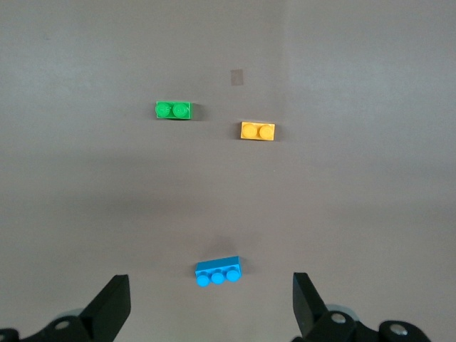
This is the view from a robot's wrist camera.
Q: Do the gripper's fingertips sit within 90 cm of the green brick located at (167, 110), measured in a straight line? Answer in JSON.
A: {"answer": true}
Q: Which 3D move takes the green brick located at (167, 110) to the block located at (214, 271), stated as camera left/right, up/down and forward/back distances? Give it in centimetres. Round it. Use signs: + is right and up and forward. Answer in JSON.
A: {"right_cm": 8, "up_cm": -32, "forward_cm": 8}
